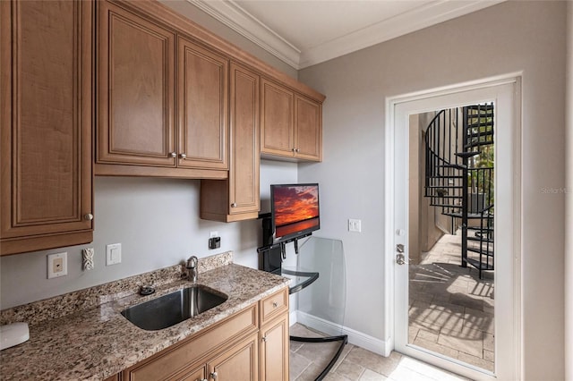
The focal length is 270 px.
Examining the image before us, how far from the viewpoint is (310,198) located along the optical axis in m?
2.56

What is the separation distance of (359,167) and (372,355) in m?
1.75

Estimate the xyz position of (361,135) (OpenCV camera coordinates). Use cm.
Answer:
(72, -53, 259)

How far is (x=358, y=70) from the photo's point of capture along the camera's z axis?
8.53ft

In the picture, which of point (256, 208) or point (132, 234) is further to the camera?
point (256, 208)

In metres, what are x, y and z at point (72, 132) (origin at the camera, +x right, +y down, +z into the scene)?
(-0.89, -0.24, 1.11)

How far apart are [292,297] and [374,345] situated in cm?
95

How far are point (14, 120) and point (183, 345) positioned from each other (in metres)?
1.13

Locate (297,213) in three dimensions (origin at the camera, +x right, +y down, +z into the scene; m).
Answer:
(0.10, 0.20, 2.37)

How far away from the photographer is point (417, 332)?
2.44 m

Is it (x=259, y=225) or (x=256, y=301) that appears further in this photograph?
(x=259, y=225)

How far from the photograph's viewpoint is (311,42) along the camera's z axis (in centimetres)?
270

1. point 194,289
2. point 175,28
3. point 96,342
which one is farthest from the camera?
point 194,289

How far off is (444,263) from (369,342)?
1020mm

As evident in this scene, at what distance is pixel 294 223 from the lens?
232cm

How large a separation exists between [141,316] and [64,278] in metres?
0.43

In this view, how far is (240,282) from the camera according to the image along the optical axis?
5.88ft

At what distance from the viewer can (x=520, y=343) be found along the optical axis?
6.38 feet

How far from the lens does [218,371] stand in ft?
4.53

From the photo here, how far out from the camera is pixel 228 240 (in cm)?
225

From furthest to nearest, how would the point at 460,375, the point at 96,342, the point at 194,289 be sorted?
the point at 460,375 > the point at 194,289 > the point at 96,342

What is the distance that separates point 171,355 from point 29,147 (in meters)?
1.02
